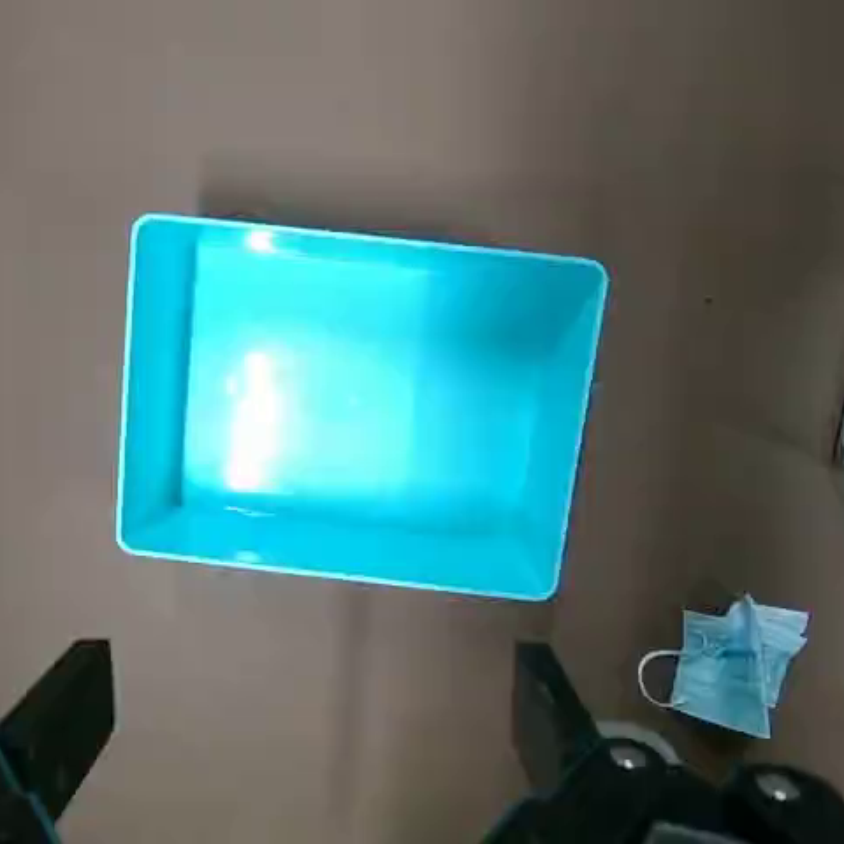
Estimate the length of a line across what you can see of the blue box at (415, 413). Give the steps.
Actual span ≈ 32.3 cm
Opposite edges: (124, 381), (580, 432)
Span in the image = √((580 - 124)² + (432 - 381)²) = 459 px
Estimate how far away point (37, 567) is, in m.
0.605
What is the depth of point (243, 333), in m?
0.567
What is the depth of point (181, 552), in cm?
50.3
